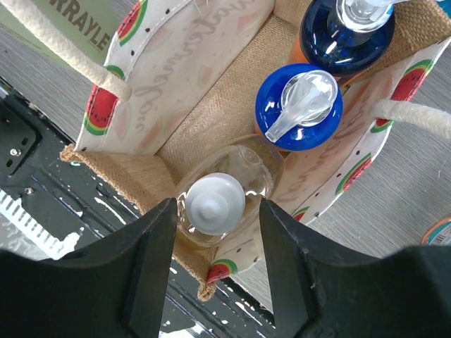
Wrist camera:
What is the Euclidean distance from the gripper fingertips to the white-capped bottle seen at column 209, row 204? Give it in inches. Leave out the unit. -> 0.9
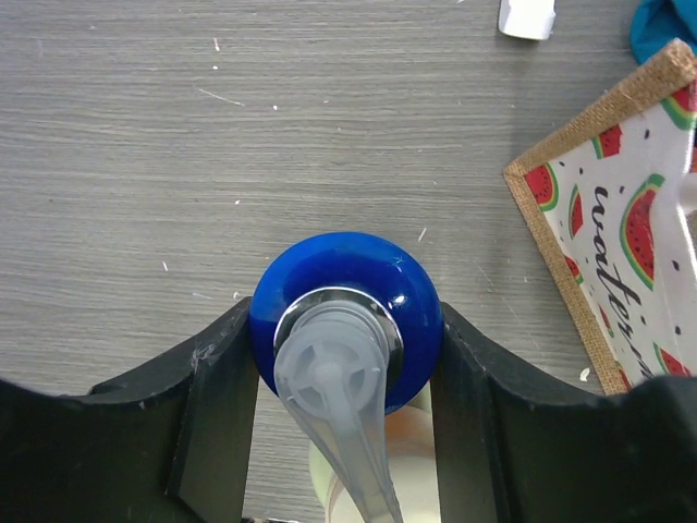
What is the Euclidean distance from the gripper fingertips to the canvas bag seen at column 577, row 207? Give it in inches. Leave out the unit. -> 5.5
